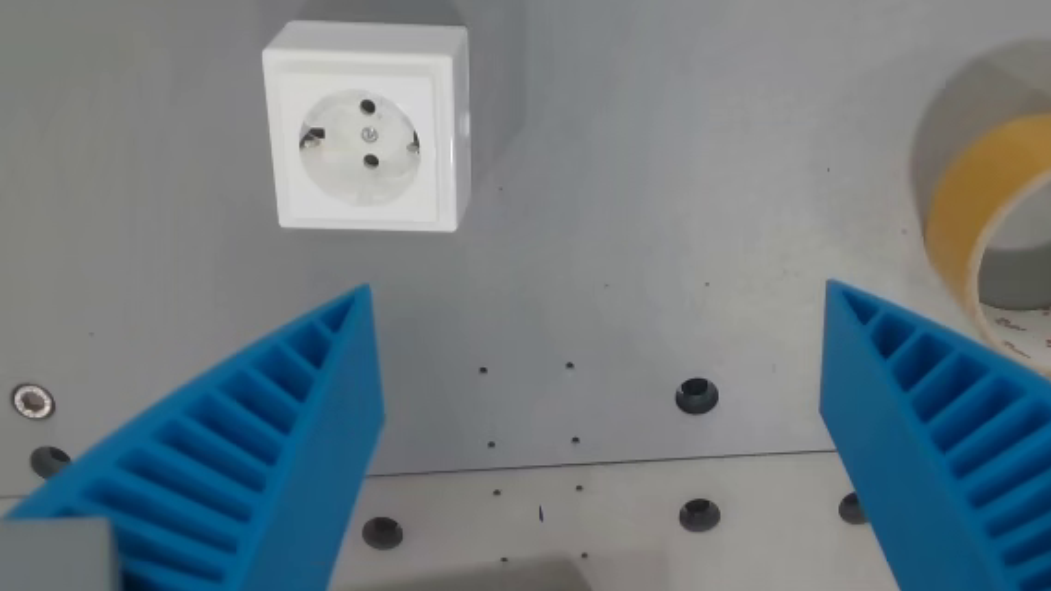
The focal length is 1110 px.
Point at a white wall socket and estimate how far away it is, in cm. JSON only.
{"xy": [366, 100], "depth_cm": 37.8}
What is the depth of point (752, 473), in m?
0.487
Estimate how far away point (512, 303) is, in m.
0.451
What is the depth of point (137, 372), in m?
0.459
